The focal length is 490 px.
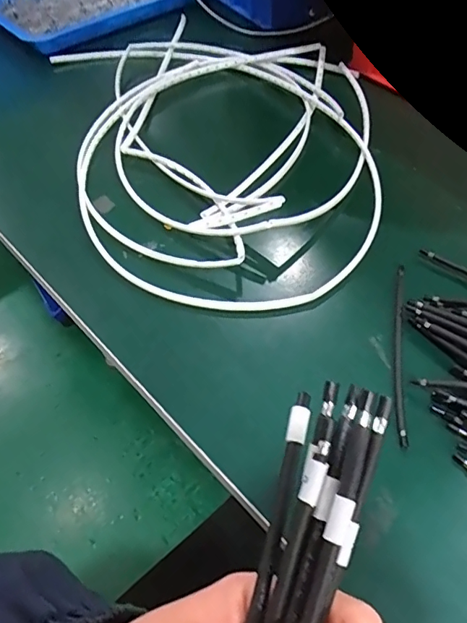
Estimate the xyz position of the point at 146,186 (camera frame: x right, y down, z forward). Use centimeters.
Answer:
(-8.9, -12.8, 49.8)

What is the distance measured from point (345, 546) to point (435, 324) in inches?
9.66

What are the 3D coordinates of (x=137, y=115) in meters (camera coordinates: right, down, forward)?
(-0.113, -0.231, 0.576)

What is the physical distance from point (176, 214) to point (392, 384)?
0.830 feet

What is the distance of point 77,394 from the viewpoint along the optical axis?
3.962 ft

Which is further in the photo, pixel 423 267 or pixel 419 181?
pixel 419 181

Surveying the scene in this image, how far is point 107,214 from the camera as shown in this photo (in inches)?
18.87

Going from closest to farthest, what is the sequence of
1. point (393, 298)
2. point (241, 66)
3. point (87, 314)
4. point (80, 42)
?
point (393, 298), point (241, 66), point (80, 42), point (87, 314)

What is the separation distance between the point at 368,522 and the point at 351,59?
552mm

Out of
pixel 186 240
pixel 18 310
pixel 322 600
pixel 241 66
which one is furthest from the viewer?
pixel 18 310

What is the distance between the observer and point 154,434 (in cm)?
110.4

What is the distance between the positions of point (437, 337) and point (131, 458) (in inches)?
34.68

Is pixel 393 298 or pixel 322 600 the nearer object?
pixel 322 600

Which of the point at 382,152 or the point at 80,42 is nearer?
the point at 382,152

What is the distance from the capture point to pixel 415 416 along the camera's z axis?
32.8 cm

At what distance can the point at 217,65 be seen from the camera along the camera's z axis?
24.92 inches

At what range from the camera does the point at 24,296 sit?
4.662 ft

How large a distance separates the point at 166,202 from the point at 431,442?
0.32m

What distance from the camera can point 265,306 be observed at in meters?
0.39

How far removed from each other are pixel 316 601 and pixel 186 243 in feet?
1.12

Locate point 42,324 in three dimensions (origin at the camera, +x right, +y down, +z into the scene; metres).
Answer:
(-0.531, 0.035, 1.352)

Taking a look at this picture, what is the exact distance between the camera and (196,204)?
46.9 centimetres

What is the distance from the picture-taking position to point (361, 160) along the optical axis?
49.9cm
